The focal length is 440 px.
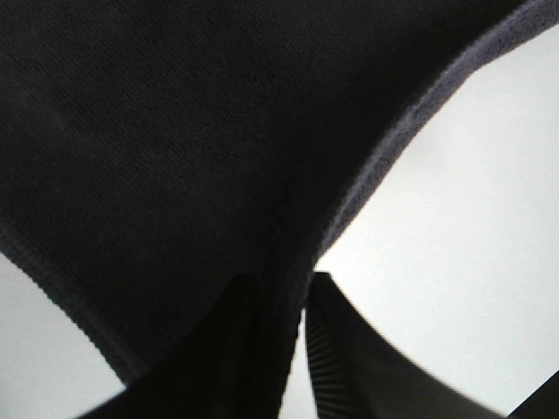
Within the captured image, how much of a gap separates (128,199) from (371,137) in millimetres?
75

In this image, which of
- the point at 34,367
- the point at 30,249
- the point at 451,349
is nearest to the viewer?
the point at 30,249

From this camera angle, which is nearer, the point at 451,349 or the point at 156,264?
the point at 156,264

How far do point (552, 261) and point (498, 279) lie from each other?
0.096ft

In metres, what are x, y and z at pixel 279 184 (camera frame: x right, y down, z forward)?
(0.000, -0.008, 0.137)

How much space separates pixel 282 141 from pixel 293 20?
0.124 feet

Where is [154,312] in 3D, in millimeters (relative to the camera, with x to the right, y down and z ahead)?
(-35, 29, 124)

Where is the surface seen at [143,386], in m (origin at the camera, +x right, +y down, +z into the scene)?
(-0.021, 0.027, 0.070)

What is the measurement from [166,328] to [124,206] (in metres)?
0.038

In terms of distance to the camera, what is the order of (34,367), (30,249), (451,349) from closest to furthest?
(30,249) < (34,367) < (451,349)

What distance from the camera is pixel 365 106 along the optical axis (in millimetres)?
138

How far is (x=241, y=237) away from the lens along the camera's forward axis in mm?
133

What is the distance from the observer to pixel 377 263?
0.198 metres

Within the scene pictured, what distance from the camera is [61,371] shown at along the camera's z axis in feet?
0.600

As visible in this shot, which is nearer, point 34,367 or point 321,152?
point 321,152

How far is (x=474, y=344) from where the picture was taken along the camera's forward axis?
0.754ft

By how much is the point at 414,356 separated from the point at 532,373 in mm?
78

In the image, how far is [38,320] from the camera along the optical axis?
0.565ft

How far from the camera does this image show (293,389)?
0.703 ft

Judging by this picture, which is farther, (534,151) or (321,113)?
(534,151)

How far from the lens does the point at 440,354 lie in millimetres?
227

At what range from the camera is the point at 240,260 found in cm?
13.1

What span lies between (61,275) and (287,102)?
0.273ft
